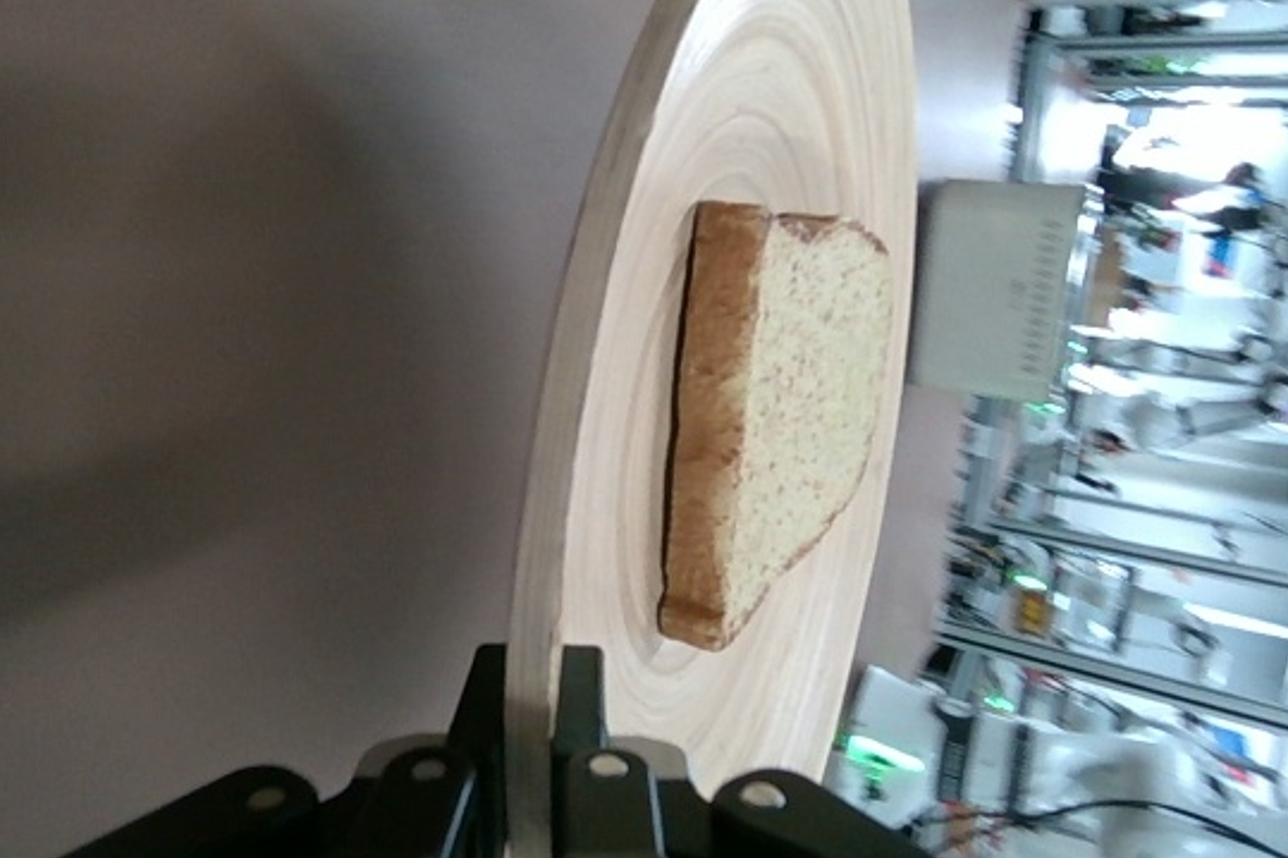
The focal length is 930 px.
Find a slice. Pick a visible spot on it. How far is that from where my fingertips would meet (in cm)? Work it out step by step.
Where the fingertips would meet: pixel (537, 735), depth ≈ 16.4 cm
Slice: pixel (787, 297), depth ≈ 24.3 cm
Forward = object depth − fingertip depth = 24.3 − 16.4 = 7.9 cm
Right of the fingertips ≈ 6.1 cm
Down from the fingertips ≈ -8.5 cm
Total distance = √(forward² + right² + down²) = √(7.9² + 6.1² + (-8.5)²) = 13.1 cm
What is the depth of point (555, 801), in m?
0.117
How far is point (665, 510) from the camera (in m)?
0.246
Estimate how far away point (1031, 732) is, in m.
1.109
